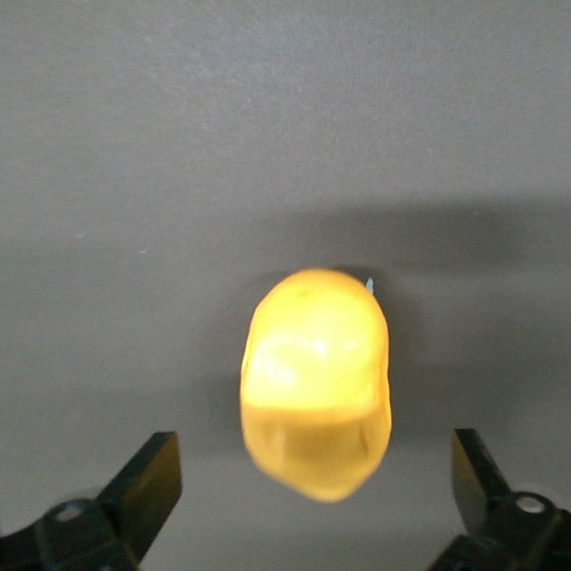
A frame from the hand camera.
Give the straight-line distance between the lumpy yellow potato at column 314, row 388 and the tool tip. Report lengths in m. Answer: 0.03 m in a straight line.
